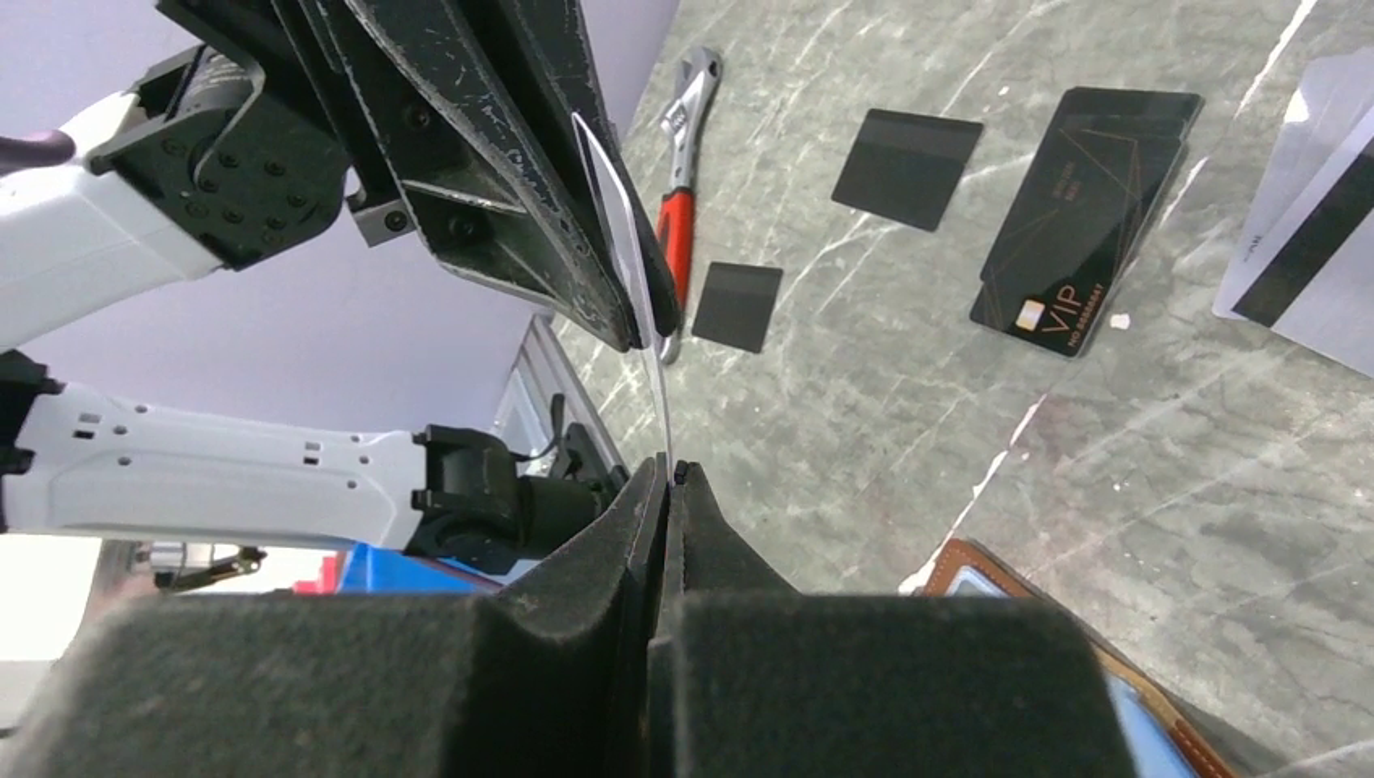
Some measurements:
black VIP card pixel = <1086, 219>
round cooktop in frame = No
